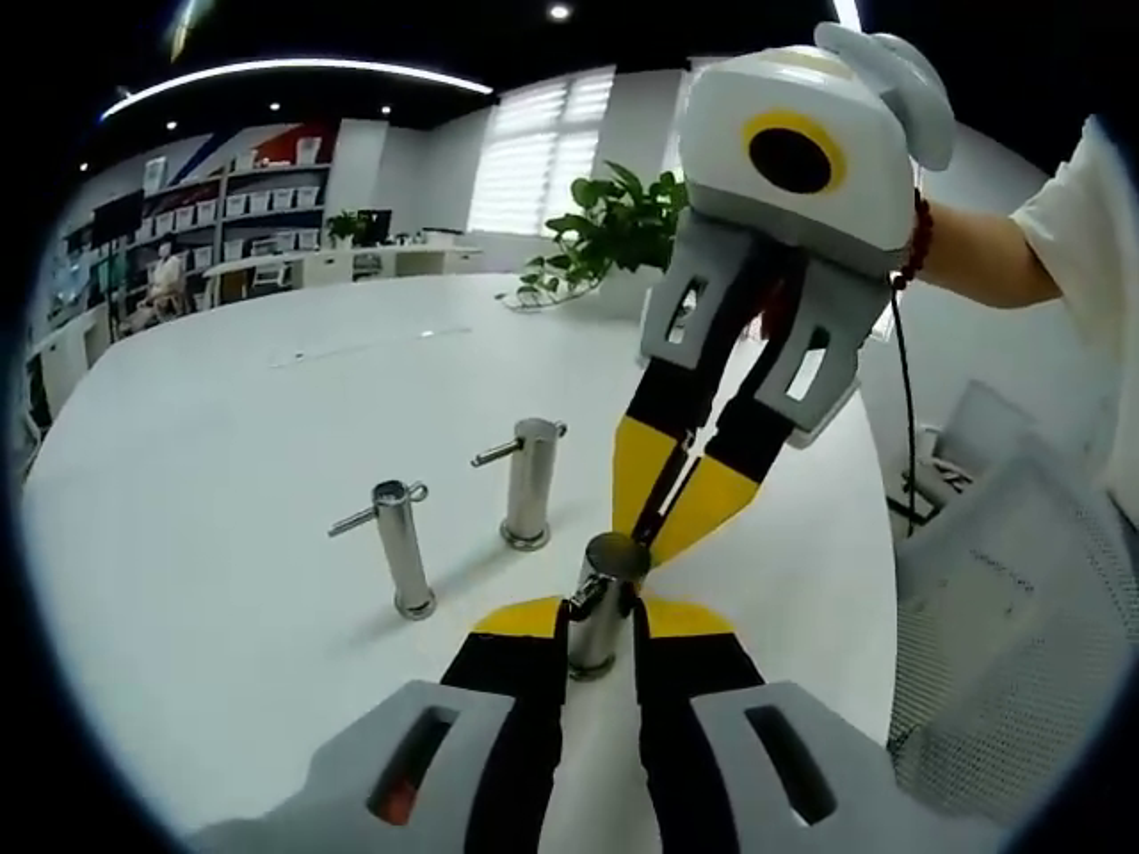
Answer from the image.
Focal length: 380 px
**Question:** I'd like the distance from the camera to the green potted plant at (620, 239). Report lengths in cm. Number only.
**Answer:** 69.2

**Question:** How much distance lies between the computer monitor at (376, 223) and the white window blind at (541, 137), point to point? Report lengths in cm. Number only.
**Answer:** 172.2

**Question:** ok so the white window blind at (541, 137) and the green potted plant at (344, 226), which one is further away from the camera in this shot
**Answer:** white window blind

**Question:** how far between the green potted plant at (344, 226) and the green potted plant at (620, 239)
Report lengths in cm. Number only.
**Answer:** 289.5

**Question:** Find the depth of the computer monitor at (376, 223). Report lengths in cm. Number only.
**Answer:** 255.3

